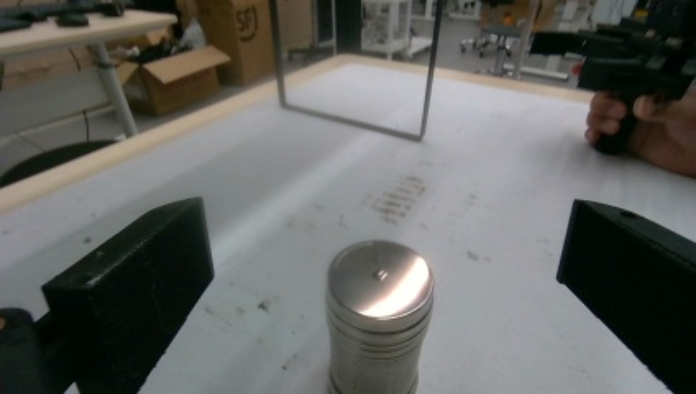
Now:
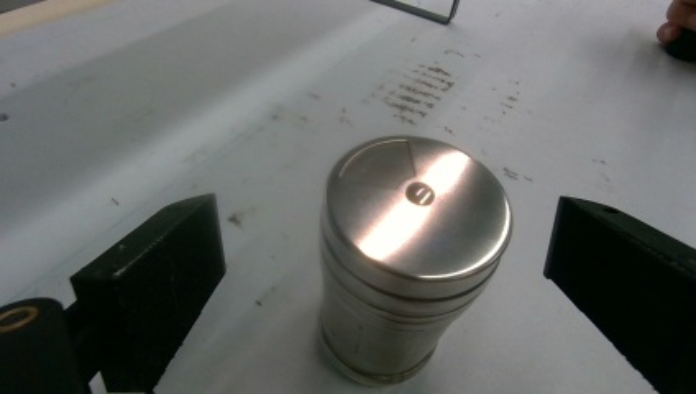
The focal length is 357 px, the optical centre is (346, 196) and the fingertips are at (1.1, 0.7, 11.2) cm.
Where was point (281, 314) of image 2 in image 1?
[302, 374]
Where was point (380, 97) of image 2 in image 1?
[368, 204]
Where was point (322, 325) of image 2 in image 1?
[331, 376]
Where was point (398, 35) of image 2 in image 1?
[381, 153]
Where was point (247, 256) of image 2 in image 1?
[273, 334]
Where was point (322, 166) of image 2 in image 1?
[325, 261]
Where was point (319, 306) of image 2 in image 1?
[329, 364]
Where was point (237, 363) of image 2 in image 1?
out of view
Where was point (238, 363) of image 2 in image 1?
out of view
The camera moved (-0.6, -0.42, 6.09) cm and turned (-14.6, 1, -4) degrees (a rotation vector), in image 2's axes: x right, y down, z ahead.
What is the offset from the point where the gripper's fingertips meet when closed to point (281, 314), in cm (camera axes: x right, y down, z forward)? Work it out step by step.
Same point in image 1: (302, 374)
Lens distortion: small
Corrected for the turn = (302, 374) rotated by (14.6, -1, 4) degrees = (291, 268)
Shift in y = 268 - 314 = -46 px
Pixels from centre = 268 - 196 = 72 px
Depth = (focal length × move down - pixels from centre × move ahead) / shift = (357 × (-0.42) - 72 × 6.09) / (-46) = (-149.94 - 438.48) / (-46) = -588.42 / (-46) = 12.8 cm
Right of the camera = (x - centre x) × depth / focal length = (281 - 346) × 12.8 / 357 = -2.3 cm
Down from the camera = (y - centre y) × depth / focal length = (314 - 196) × 12.8 / 357 = 4.2 cm
Offset = (right, down, depth) - fingertips = (-2.3, 4.2, 12.8) - (1.1, 0.7, 11.2) = (-3.4, 3.5, 1.6) cm
Is that point where the fingertips would close? no
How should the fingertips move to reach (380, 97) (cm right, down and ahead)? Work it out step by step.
Same point in image 1: (368, 204)
Lens distortion: small
Corrected for the turn = (368, 204) rotated by (14.6, -1, 4) degrees = (365, 113)
Shift in y = 113 - 97 = 16 px
Pixels from centre = 113 - 196 = -83 px
Depth = (focal length × move down - pixels from centre × move ahead) / shift = (357 × (-0.42) - (-83) × 6.09) / 16 = (-149.94 - (-505.47)) / 16 = 355.53 / 16 = 22.2 cm
Right of the camera = (x - centre x) × depth / focal length = (380 - 346) × 22.2 / 357 = 2.1 cm
Down from the camera = (y - centre y) × depth / focal length = (97 - 196) × 22.2 / 357 = -6.2 cm
Offset = (right, down, depth) - fingertips = (2.1, -6.2, 22.2) - (1.1, 0.7, 11.2) = (1.0, -6.9, 11.0) cm
Is that point where the fingertips would close? no
